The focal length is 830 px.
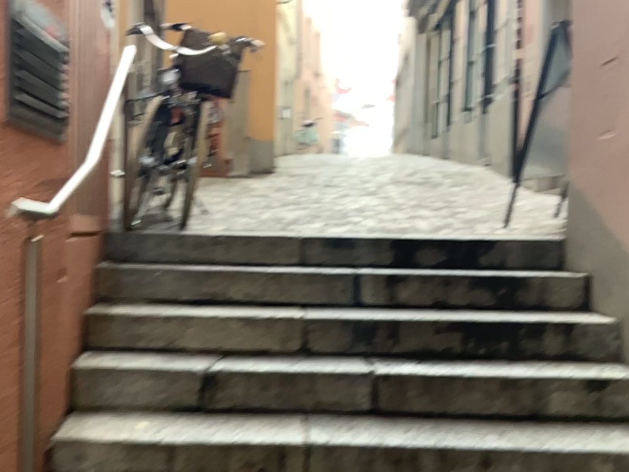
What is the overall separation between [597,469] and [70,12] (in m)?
2.34

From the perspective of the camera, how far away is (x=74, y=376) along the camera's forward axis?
308 centimetres

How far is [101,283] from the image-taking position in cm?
365

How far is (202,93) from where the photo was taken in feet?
15.1

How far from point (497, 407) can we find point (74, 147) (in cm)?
184

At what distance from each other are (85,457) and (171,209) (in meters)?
1.99

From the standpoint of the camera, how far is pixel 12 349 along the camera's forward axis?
2260 millimetres

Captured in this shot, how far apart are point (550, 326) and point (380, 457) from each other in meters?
1.12

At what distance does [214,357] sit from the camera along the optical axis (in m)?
3.23

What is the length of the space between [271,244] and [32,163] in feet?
5.40

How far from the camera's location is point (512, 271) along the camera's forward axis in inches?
154

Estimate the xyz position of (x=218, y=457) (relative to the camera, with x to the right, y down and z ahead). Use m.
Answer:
(-0.31, 0.72, 2.67)

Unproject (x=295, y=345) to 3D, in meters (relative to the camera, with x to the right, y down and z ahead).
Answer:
(-0.08, 0.44, 3.32)

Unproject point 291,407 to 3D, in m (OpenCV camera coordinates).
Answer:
(-0.08, 0.62, 2.99)

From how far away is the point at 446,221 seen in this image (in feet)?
15.6

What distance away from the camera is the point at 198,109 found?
15.1 feet

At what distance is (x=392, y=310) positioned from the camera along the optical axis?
357cm

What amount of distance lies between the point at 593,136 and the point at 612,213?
1.38ft
